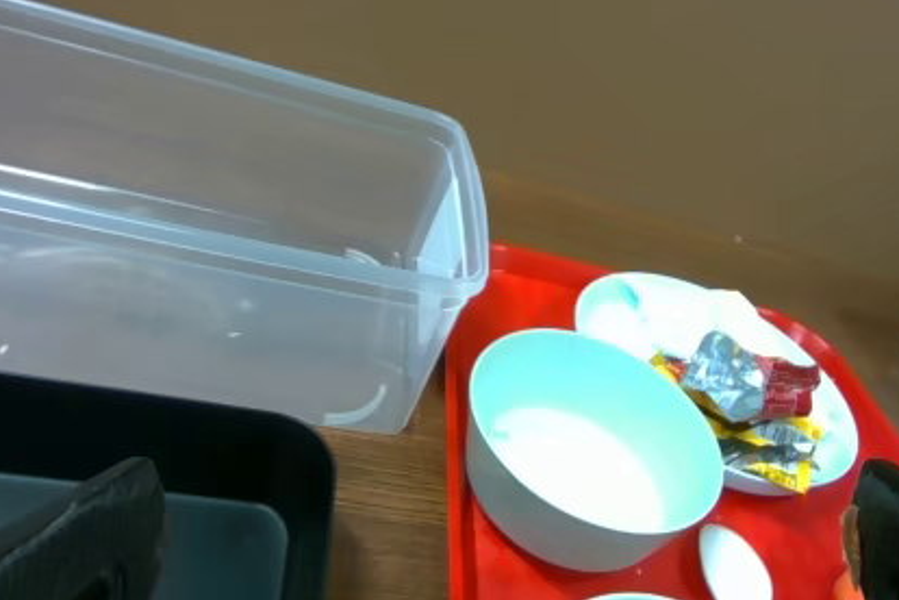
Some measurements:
**Sideways and up-down adjustment to point the claw at the white spoon at pixel (737, 572) in inches?**
right: 4.0; down: 7.8

**How far ahead of the fingertips is the white spoon at pixel (737, 572), measured along the gripper's pointing direction in inches? Leave out the unit.**
5.8

